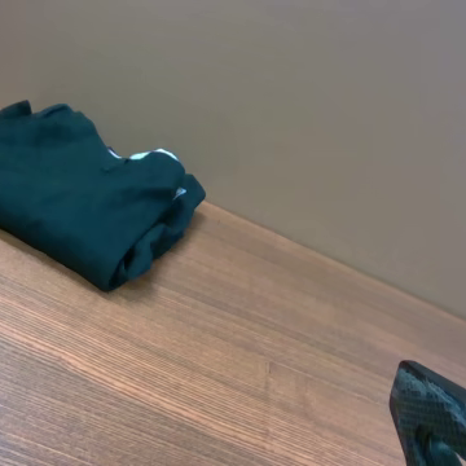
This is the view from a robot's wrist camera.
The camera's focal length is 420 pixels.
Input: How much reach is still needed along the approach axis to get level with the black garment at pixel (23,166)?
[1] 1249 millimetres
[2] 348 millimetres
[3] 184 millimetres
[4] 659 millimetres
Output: 2
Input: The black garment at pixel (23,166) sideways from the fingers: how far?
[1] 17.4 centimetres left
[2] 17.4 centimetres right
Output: 1
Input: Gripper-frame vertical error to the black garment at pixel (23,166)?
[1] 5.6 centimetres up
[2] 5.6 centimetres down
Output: 2
